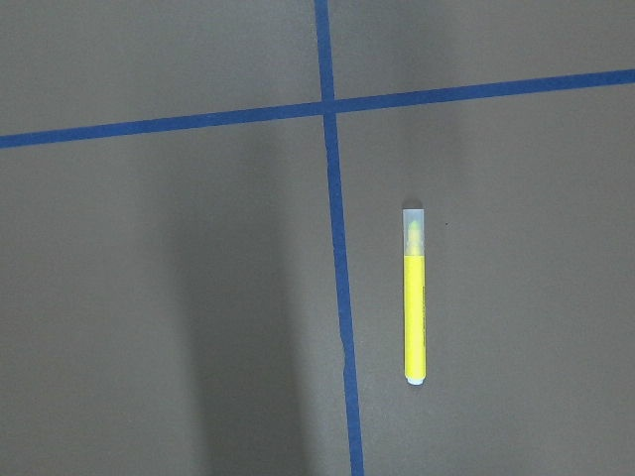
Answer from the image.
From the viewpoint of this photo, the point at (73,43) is 36.8 centimeters away.
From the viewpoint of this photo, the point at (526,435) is 35.6 centimeters away.
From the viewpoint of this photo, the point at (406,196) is 35.4 centimeters away.
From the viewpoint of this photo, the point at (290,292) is 36.5 centimeters away.
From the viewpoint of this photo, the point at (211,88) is 36.1 centimeters away.
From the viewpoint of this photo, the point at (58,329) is 38.1 centimeters away.
